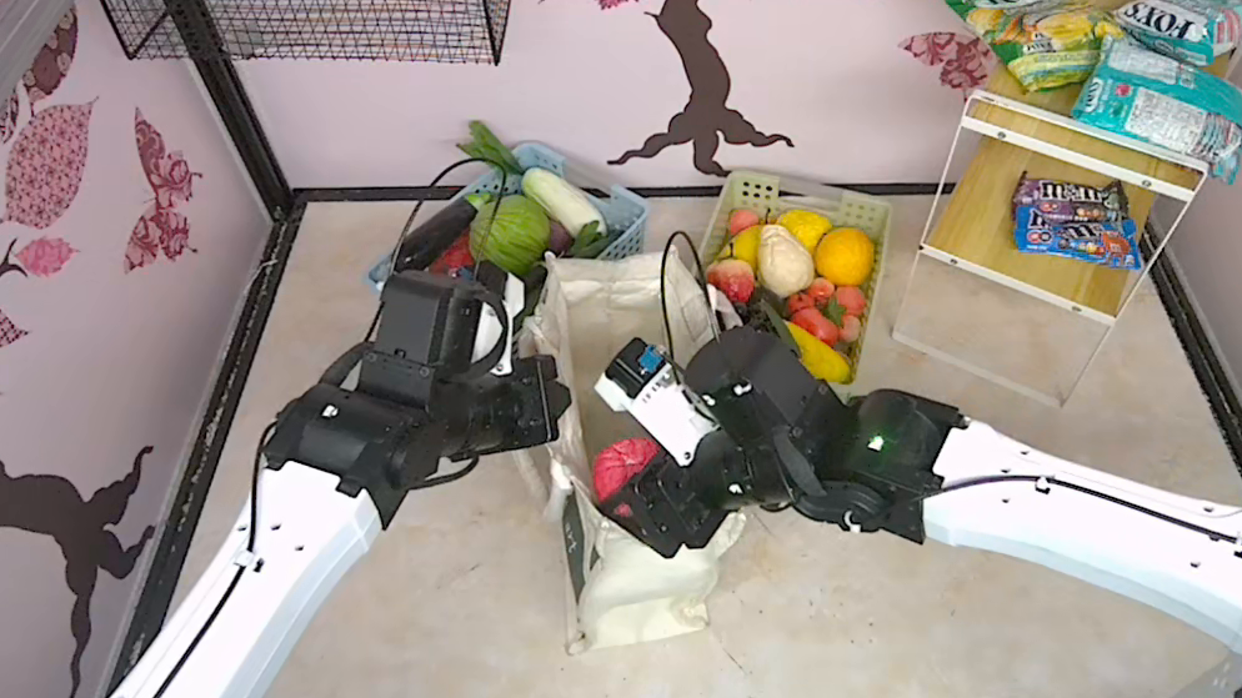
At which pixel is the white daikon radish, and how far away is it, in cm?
(574, 209), 115.3 cm
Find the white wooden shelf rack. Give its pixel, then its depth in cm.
(1092, 127), 78.2 cm
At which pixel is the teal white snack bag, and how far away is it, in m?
(1211, 16), 0.835 m
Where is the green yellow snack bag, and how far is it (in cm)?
(1041, 31), 86.1 cm
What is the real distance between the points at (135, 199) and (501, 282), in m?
0.513
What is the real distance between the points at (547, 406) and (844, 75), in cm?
67.7
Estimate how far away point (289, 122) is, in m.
1.295
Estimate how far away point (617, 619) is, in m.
0.857
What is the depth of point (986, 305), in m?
1.115
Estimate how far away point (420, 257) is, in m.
1.047
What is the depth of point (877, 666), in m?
0.847
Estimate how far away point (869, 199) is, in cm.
112.7
